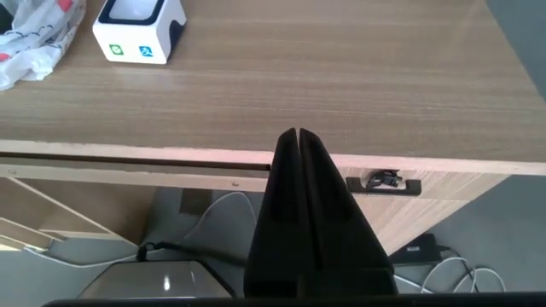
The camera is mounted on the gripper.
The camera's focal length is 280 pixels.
I'd like the distance from the camera to point x=235, y=114. In inches, please. Digits only.

14.0

How far are point x=121, y=237 and point x=243, y=23 from each other? In inches, please. Digits only.

31.2

Estimate the camera's range to point x=209, y=168. In inches, please. Digits only.

16.4

